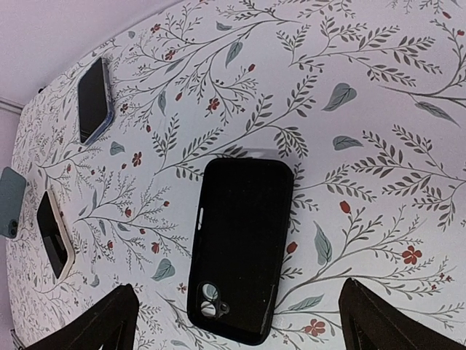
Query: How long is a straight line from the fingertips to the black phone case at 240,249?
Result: 97 mm
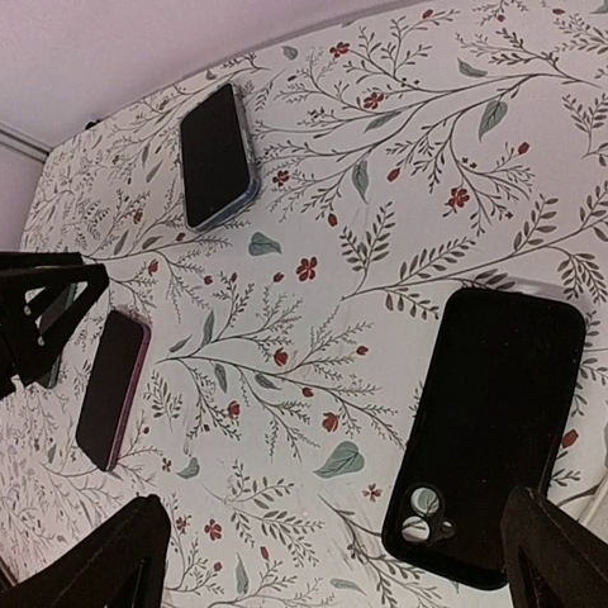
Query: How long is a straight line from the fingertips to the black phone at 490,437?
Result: 134 mm
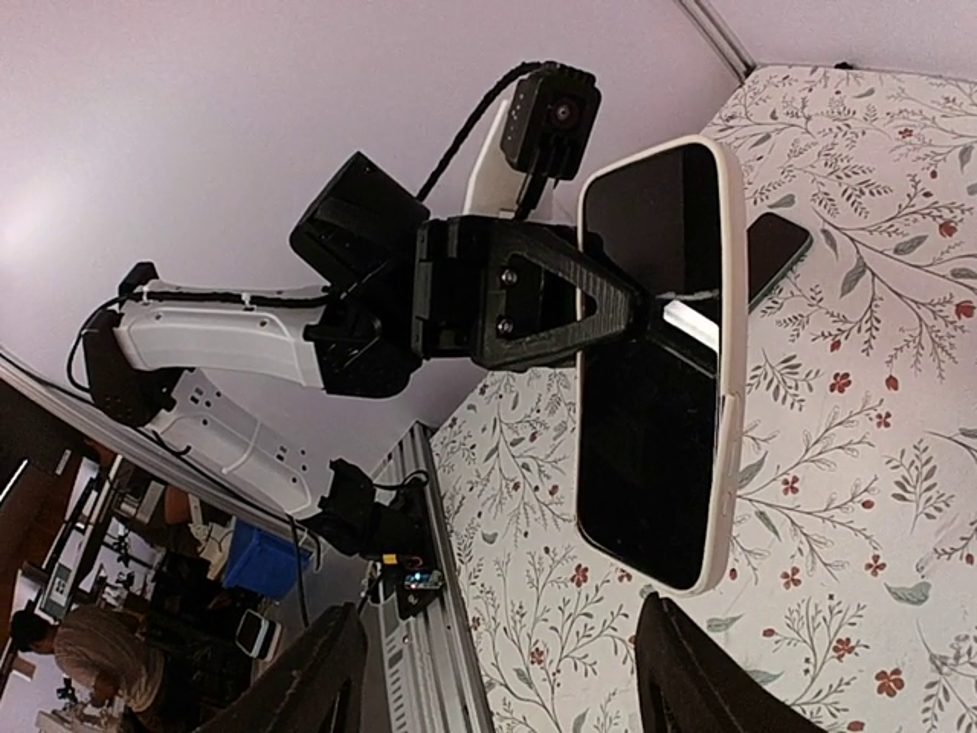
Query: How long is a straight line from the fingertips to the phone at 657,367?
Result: 104 mm
